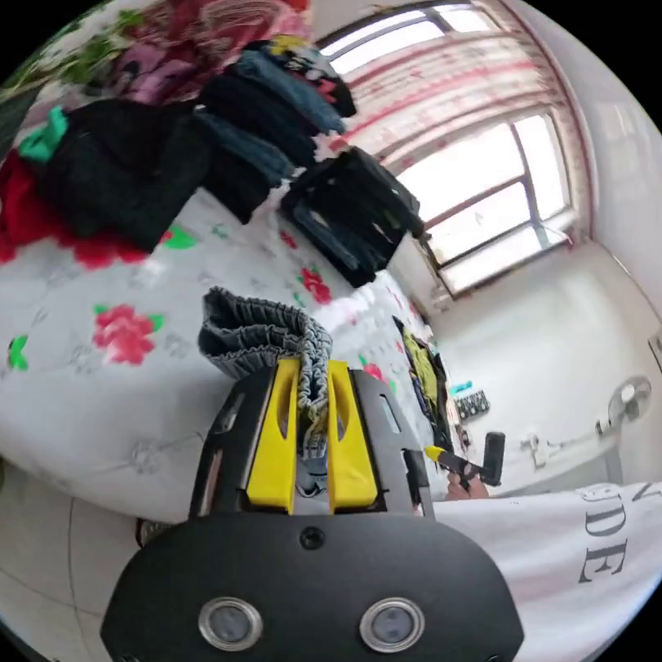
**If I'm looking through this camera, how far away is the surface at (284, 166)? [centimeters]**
54.6

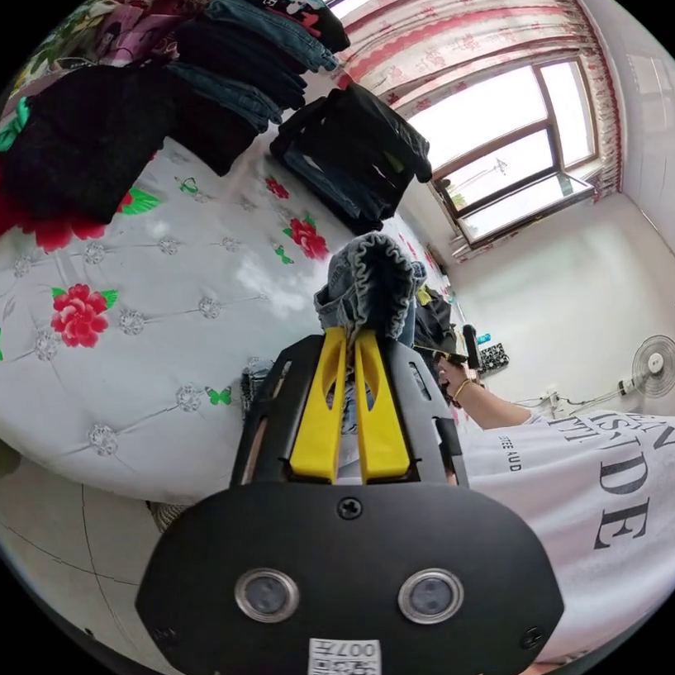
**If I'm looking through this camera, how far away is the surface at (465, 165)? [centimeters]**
169.2

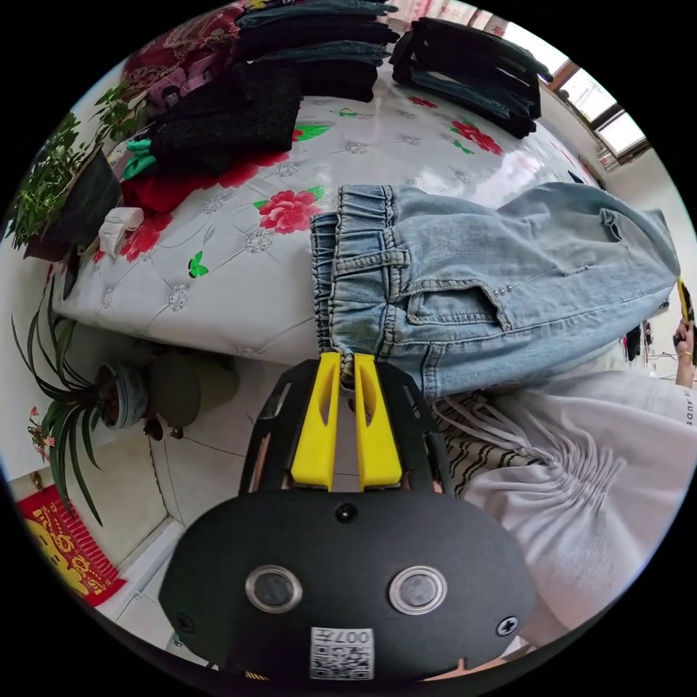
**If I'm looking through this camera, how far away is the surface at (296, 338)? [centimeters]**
21.0

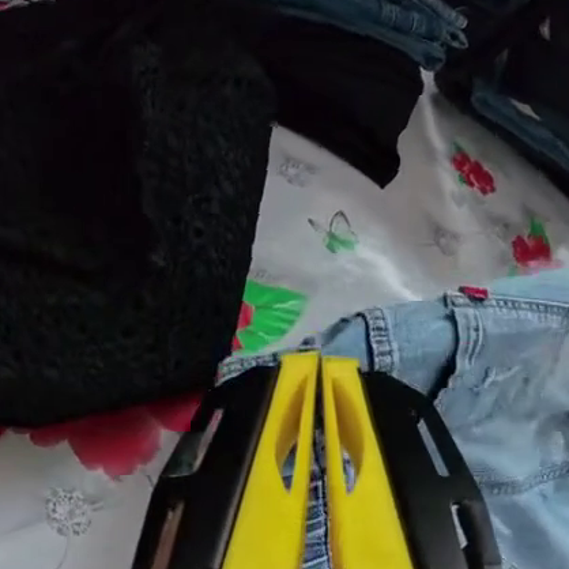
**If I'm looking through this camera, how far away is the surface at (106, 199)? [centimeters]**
20.1

